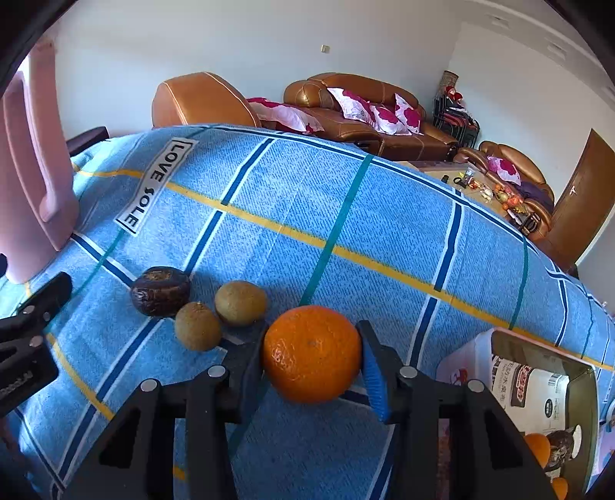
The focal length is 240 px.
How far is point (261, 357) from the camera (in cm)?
9.5
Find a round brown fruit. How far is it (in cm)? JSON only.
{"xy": [240, 302], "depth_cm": 11.7}
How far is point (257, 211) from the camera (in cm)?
15.4
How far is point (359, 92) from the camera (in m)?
1.897
